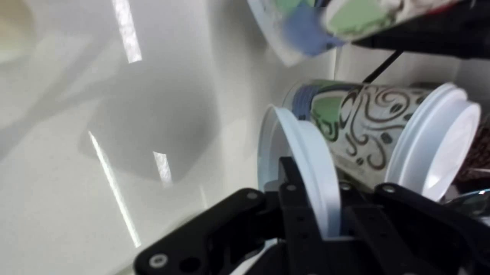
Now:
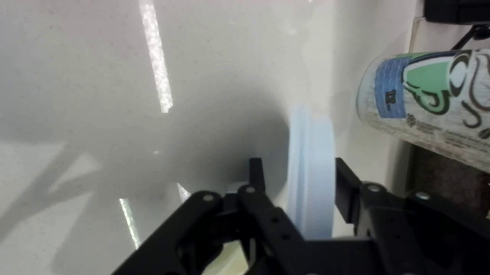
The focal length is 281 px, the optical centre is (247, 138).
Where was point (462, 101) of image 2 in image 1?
[346, 134]
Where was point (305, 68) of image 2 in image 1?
[222, 100]
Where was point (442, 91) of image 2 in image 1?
[334, 123]
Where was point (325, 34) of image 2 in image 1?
[240, 70]
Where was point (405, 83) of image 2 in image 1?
[311, 111]
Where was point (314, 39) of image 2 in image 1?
[229, 76]
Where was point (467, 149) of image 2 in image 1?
[351, 171]
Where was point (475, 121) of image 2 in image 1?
[353, 151]
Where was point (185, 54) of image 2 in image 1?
[101, 106]
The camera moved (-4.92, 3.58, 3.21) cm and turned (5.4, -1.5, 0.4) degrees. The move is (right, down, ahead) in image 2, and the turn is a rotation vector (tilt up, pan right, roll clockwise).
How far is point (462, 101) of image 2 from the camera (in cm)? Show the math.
Same point in image 1: (346, 134)
Lens distortion: small
With the camera's turn undone = (346, 134) rotated by (-5.4, 1.5, -0.4) degrees = (355, 160)
Parallax in x = 355 - 462 = -107 px
Pixels from centre = 355 - 247 = 108 px
Depth = (focal length * move right - pixels from centre * move ahead) / parallax = (281 * (-4.92) - 108 * 3.21) / (-107) = (-1382.52 - 346.68) / (-107) = -1729.2 / (-107) = 16.2 cm
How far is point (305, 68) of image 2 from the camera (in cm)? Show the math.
Same point in image 1: (222, 100)
Lens distortion: small
With the camera's turn undone = (222, 100) rotated by (-5.4, 1.5, -0.4) degrees = (229, 127)
Parallax in x = 229 - 305 = -76 px
Pixels from centre = 229 - 247 = -18 px
Depth = (focal length * move right - pixels from centre * move ahead) / parallax = (281 * (-4.92) - (-18) * 3.21) / (-76) = (-1382.52 - (-57.78)) / (-76) = -1324.74 / (-76) = 17.4 cm
